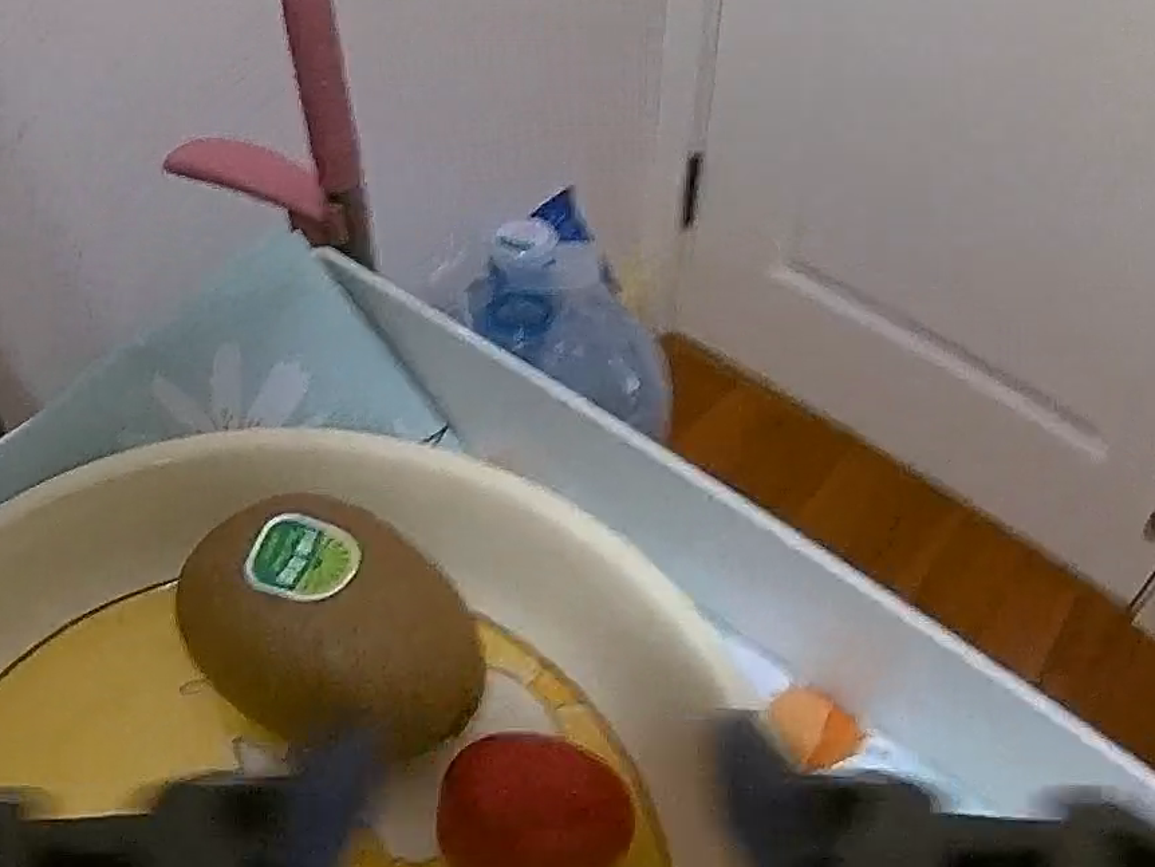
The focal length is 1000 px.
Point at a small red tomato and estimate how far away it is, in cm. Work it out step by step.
Location: (533, 816)
Endpoints: (437, 812), (633, 812)
Size in the image = 633 - 437 = 196 px
Physical size: about 3.5 cm
Distance from the camera = focal length * physical size / size in the image = 1000 * 3.5 / 196 = 17.9 cm
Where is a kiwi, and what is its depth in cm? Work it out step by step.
Location: (318, 617)
Endpoints: (210, 531), (454, 735)
Size in the image = sqrt((454 - 210)^2 + (735 - 531)^2) = 318 px
Physical size: about 6.2 cm
Distance from the camera = focal length * physical size / size in the image = 1000 * 6.2 / 318 = 19.5 cm
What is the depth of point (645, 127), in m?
1.220
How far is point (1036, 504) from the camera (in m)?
1.173
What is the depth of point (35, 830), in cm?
7.9
